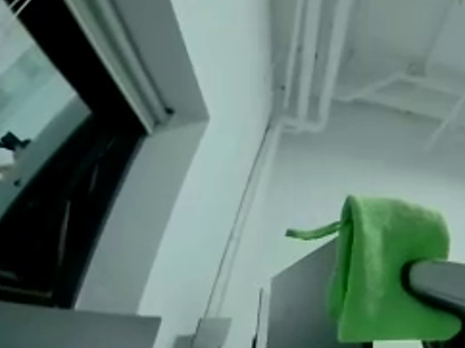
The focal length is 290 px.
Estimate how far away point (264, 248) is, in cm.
241.7
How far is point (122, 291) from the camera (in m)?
0.929
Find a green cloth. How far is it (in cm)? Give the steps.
Location: (385, 233)
Endpoints: (363, 199), (381, 338)
Apparent size = sqrt((381 - 363)**2 + (338 - 199)**2) = 140 px
Physical size ~ 9.7 cm
Depth = focal length * physical size / apparent size = 290 * 9.7 / 140 = 20.1 cm
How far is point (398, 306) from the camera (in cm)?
17.9
